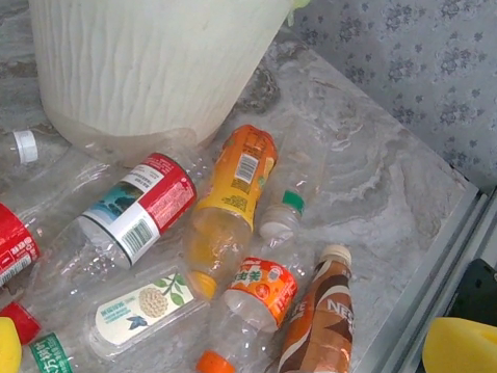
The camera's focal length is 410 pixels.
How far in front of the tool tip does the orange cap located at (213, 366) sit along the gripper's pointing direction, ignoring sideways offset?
approximately 16.8 centimetres
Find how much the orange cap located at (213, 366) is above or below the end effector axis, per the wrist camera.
down by 20.3 centimetres
